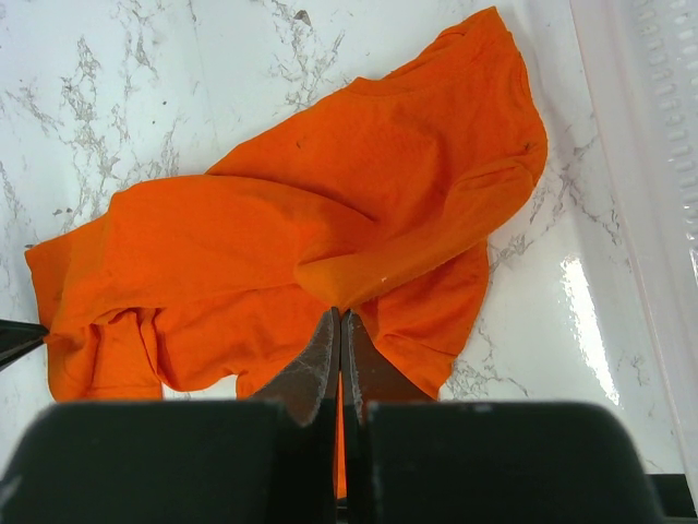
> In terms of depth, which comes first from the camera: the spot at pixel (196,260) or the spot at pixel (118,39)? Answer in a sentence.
Comparing how far the spot at pixel (196,260) and the spot at pixel (118,39) are from the camera, the nearer is the spot at pixel (196,260).
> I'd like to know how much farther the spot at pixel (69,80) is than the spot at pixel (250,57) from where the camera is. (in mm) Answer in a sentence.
From the viewpoint, the spot at pixel (69,80) is farther than the spot at pixel (250,57) by approximately 95mm.
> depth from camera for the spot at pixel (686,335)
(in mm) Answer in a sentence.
The spot at pixel (686,335) appears at a camera distance of 258mm.
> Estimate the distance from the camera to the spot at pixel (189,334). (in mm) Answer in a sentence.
The spot at pixel (189,334) has a depth from the camera of 408mm.
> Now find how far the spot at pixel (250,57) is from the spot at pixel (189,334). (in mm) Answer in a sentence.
The distance from the spot at pixel (189,334) to the spot at pixel (250,57) is 261mm.
